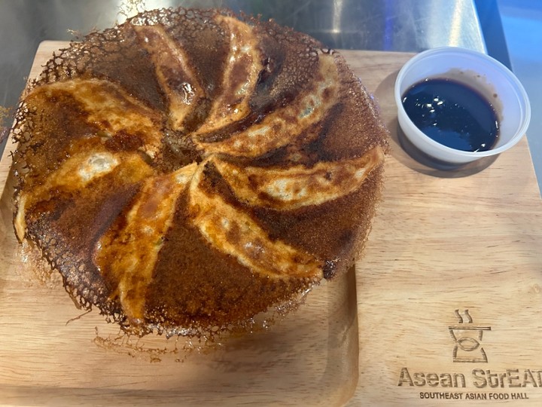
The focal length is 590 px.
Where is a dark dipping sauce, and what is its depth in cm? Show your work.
Position in the image: (452, 114)
Opposite edges: (406, 91), (497, 137)
Apparent span = √((497 − 406)² + (137 − 91)²) = 102 px
Real span ≈ 5.4 cm
Distance from the camera = focal length × real span / apparent span = 590 × 5.4 / 102 = 31.2 cm
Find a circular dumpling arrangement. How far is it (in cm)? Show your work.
Position in the image: (196, 169)
Opposite edges: (19, 184), (383, 154)
Apparent span = √((383 − 19)² + (184 − 154)²) = 365 px
Real span ≈ 17.2 cm
Distance from the camera = focal length × real span / apparent span = 590 × 17.2 / 365 = 27.8 cm
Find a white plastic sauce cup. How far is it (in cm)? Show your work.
Position in the image: (479, 81)
Opposite edges: (397, 77), (530, 117)
Apparent span = √((530 − 397)² + (117 − 77)²) = 139 px
Real span ≈ 7.3 cm
Distance from the camera = focal length × real span / apparent span = 590 × 7.3 / 139 = 31.0 cm
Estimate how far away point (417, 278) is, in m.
0.29
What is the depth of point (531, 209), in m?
0.31
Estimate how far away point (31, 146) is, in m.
0.27
